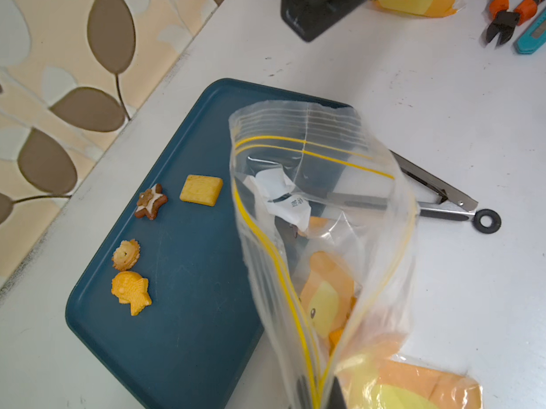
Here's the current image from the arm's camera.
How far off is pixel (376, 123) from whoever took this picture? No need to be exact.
Relative to the camera, pixel (376, 123) sits at a depth of 35 cm.
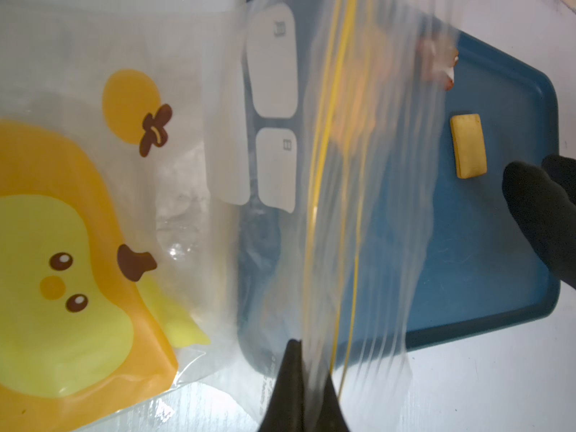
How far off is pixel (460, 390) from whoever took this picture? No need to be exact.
Relative to the camera, pixel (460, 390) sits at a depth of 23 cm.
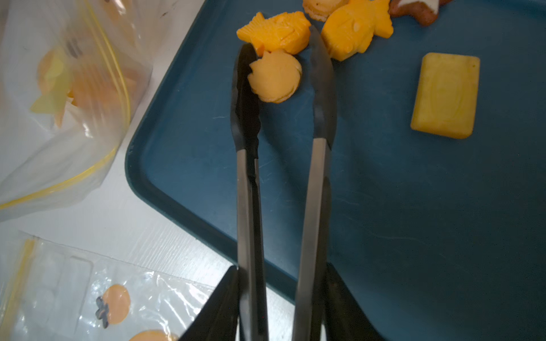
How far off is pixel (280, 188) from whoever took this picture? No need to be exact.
Relative to the camera, pixel (280, 188) sits at a depth of 15 cm.
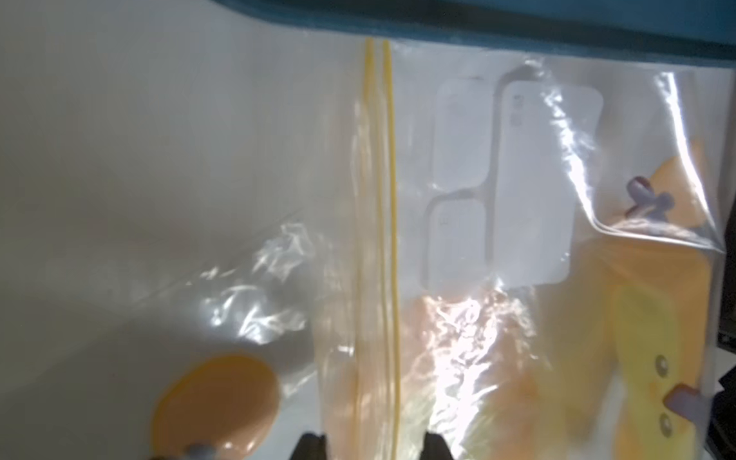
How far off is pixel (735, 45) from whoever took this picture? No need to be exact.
Relative to the camera, pixel (735, 45) sits at a depth of 18 cm.
